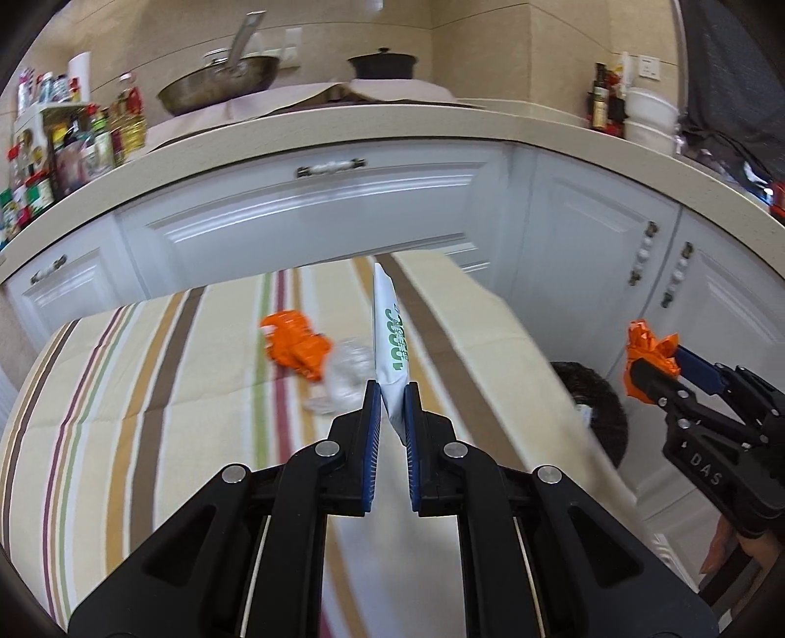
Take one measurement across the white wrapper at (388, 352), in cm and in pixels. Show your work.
Physical size ≈ 1.5 cm
Endpoints: (373, 354), (407, 351)
Apparent size = √((407 - 373)² + (354 - 351)²) = 34 px
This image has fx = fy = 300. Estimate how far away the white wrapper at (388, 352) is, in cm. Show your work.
Distance = focal length × physical size / apparent size = 300 × 1.5 / 34 = 13.2 cm
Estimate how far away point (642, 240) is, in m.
0.36
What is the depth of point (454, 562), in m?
0.14
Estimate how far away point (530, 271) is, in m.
0.67
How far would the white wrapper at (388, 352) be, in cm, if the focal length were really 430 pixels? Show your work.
Distance = focal length × physical size / apparent size = 430 × 1.5 / 34 = 19.0 cm
